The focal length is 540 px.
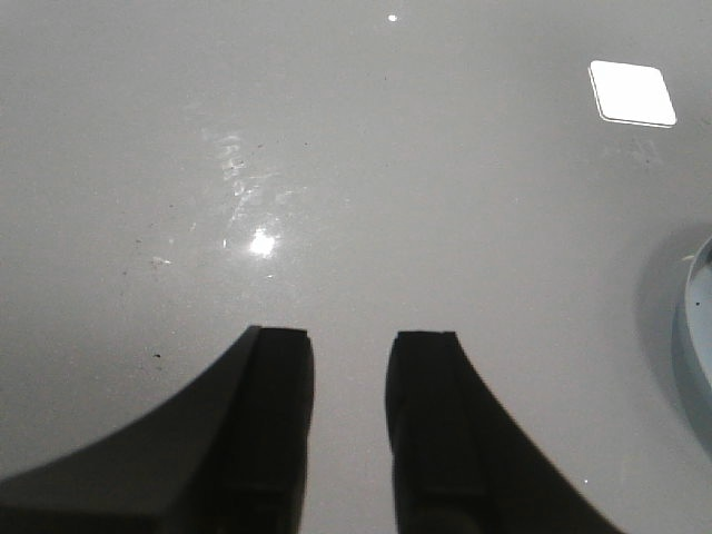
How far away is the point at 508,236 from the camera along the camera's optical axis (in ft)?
1.141

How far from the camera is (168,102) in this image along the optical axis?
1.207ft

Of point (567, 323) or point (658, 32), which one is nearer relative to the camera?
point (567, 323)

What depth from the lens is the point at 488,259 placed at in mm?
337

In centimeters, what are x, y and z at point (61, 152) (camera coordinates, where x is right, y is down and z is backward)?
(-18.1, -5.5, -33.7)

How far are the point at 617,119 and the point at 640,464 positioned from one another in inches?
9.91

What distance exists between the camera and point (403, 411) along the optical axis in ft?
0.297

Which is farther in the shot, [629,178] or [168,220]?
[629,178]

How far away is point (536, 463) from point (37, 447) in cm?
25.4

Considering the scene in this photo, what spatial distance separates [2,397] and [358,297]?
0.182 m

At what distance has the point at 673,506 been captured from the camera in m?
0.277

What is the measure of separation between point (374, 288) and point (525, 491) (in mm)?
246

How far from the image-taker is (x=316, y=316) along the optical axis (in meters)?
0.303

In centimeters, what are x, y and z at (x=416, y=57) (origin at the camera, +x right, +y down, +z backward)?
(4.6, -14.3, -42.4)

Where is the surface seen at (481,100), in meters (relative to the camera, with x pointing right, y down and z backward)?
(0.093, -0.106, -0.408)

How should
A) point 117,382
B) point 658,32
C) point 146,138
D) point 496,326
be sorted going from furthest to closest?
point 658,32 > point 146,138 > point 496,326 > point 117,382

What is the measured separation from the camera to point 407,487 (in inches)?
3.03

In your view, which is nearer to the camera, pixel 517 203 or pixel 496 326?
pixel 496 326

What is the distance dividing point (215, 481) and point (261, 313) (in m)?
0.230

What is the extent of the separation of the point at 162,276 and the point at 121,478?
25.3cm

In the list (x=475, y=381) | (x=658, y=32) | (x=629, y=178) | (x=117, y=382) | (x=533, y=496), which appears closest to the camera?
(x=533, y=496)

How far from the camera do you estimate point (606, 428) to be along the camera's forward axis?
293 millimetres

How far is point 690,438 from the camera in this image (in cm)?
29.6
